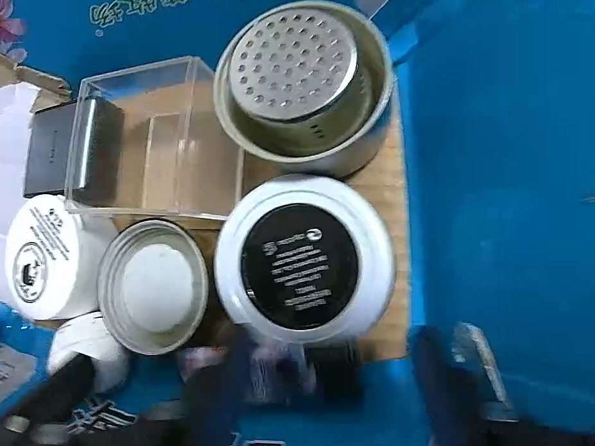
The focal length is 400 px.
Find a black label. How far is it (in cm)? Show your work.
Pixel: (300, 259)
Edge pixels: (256, 223), (343, 309)
Apparent size = sqrt((343 - 256)**2 + (309 - 223)**2) = 122 px
Real size ~ 4.4 cm
Distance from the camera = focal length * real size / apparent size = 400 * 4.4 / 122 = 14.4 cm
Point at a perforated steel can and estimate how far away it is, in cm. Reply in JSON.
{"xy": [303, 86], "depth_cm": 11.9}
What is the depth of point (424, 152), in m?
0.166
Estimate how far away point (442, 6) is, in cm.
14.0
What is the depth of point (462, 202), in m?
0.145
